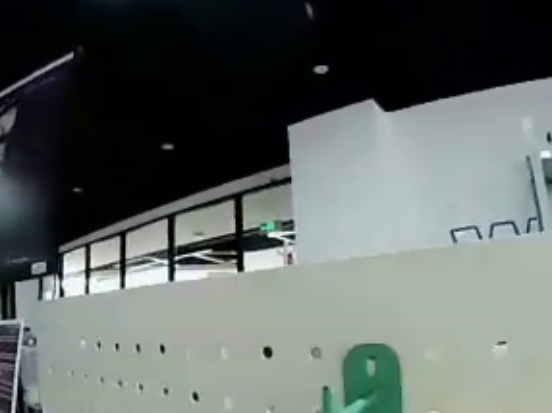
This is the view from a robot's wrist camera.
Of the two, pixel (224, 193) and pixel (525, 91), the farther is pixel (224, 193).
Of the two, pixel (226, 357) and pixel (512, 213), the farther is pixel (512, 213).
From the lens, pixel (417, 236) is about two hundred fifty-five centimetres away.
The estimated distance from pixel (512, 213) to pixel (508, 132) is fifty-four centimetres.
